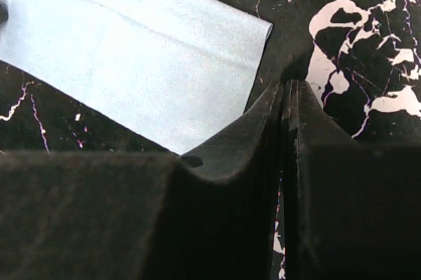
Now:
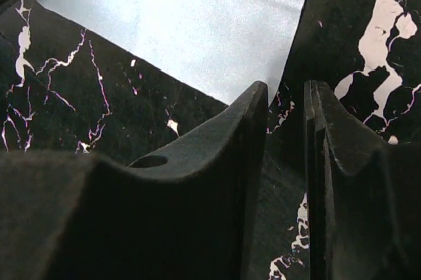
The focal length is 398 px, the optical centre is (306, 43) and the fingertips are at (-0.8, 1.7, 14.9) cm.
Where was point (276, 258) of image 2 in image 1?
out of view
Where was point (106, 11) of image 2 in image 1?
[58, 61]
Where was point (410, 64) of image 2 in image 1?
[344, 117]
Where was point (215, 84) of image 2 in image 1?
[170, 136]
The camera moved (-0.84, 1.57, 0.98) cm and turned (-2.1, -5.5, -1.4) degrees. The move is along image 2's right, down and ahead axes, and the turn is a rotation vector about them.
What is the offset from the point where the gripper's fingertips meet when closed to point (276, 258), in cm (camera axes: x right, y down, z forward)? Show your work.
In image 1: out of view, so can't triangulate
Depth by eye ≈ 17.4 cm
Right of the camera = (x − centre x) × depth / focal length = (276 − 306) × 17.4 / 398 = -1.3 cm
Down from the camera = (y − centre y) × depth / focal length = (258 − 43) × 17.4 / 398 = 9.4 cm
From the fingertips = (right, down, depth) − fingertips = (-1.3, 9.4, 17.4) − (-0.8, 1.7, 14.9) = (-0.5, 7.7, 2.5) cm
Would the fingertips close on that exact spot? no
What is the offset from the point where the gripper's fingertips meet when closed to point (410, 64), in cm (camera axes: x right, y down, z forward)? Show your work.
In image 1: (344, 117)
Lens distortion: small
With the camera's turn undone = (344, 117) rotated by (2.1, 5.5, 1.4) degrees = (381, 104)
Disparity in y = 104 − 64 = 40 px
Pixels from centre = 104 − 43 = 61 px
Depth = (focal length × move down − pixels from centre × move ahead) / disparity = (398 × 1.57 − 61 × 0.98) / 40 = (624.86 − 59.78) / 40 = 565.08 / 40 = 14.1 cm
Right of the camera = (x − centre x) × depth / focal length = (410 − 306) × 14.1 / 398 = 3.7 cm
Down from the camera = (y − centre y) × depth / focal length = (64 − 43) × 14.1 / 398 = 0.7 cm
From the fingertips = (right, down, depth) − fingertips = (3.7, 0.7, 14.1) − (-0.8, 1.7, 14.9) = (4.5, -1.0, -0.8) cm
Would the fingertips close on that exact spot? maybe
